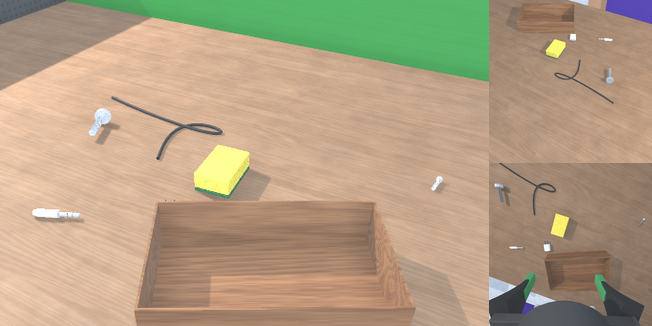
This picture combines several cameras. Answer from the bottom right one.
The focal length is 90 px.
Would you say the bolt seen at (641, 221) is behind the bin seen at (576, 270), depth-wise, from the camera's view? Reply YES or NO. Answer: NO.
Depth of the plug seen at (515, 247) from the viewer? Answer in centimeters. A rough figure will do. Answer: 43 cm, roughly.
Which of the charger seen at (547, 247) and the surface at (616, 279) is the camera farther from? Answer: I'd go with the surface at (616, 279).
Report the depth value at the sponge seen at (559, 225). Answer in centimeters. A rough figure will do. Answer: The depth is 37 cm.
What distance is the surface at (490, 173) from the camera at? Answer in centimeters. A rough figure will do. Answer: That's 34 cm.
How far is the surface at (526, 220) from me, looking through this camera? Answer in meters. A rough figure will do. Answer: The depth is 0.40 m.
